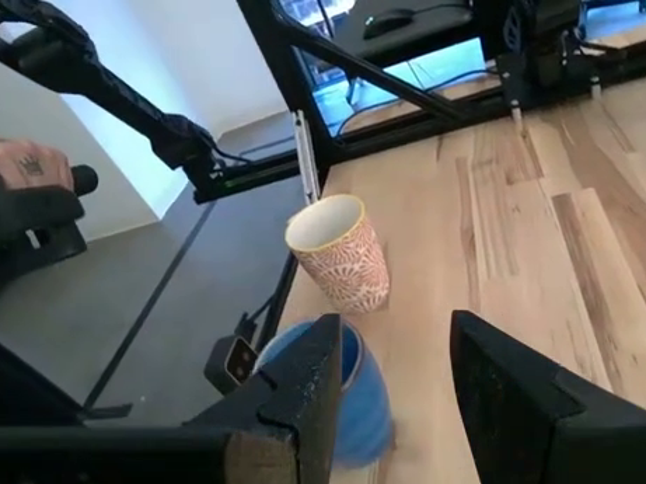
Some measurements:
Operator: Let's figure out how wide the orange mug is. (Unit: centimeters)
Robot: Close to 7.6 centimeters.
Operator: How long is the orange mug in actual size? (Unit: centimeters)
Robot: That's around 12.4 centimeters.
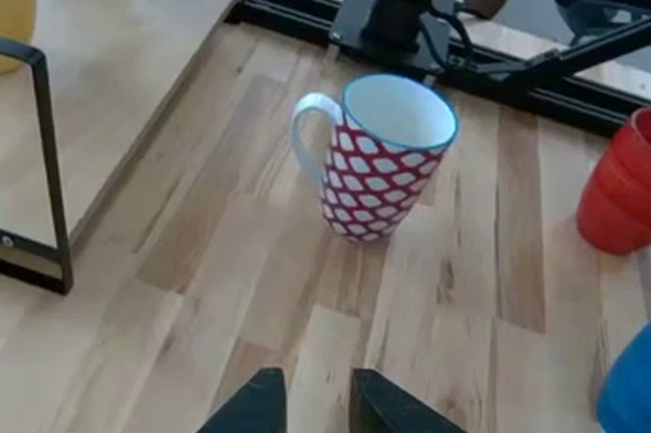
Operator: Let's figure out how wide the red-patterned mug is. (Unit: centimeters)
Robot: Close to 11.2 centimeters.
